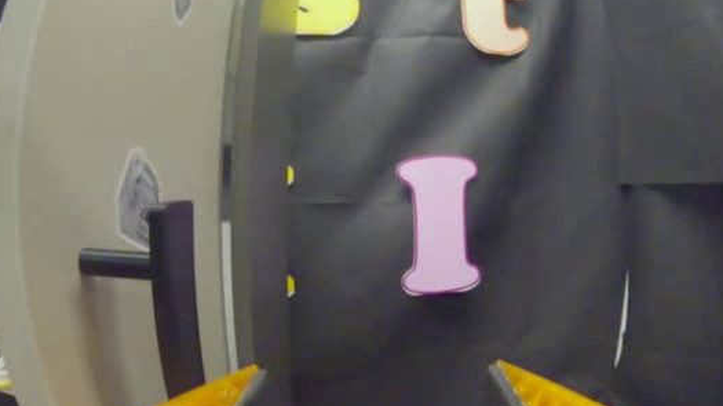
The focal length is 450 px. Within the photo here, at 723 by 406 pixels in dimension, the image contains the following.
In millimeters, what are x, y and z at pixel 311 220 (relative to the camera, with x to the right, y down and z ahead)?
(-98, 40, 864)

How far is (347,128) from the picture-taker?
87.1cm

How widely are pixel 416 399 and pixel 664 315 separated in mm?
576

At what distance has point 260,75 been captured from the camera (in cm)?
34.8

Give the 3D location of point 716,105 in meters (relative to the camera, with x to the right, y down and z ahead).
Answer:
(0.640, -0.202, 0.587)

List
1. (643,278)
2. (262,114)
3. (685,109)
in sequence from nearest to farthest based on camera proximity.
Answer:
(262,114) → (685,109) → (643,278)

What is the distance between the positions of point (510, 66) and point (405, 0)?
0.937ft

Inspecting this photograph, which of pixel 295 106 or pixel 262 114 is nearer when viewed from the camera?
pixel 262 114

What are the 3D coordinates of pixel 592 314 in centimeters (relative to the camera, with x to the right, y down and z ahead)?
(53.1, 29.2, 88.7)

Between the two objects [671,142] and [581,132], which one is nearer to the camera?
[671,142]

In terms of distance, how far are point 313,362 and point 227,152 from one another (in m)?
0.678

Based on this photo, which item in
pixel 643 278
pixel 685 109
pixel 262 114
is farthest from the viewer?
pixel 643 278

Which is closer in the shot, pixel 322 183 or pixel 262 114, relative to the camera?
pixel 262 114

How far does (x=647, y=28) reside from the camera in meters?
0.733

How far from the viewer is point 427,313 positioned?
878 millimetres

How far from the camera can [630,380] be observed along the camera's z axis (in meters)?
0.812

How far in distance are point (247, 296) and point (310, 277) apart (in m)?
0.541

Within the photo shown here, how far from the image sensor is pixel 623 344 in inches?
33.72

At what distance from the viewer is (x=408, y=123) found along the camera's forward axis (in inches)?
34.49

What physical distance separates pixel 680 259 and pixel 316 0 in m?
0.974

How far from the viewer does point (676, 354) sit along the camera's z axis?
684 millimetres

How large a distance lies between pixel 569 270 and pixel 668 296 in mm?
240

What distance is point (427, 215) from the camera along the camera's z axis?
875 mm
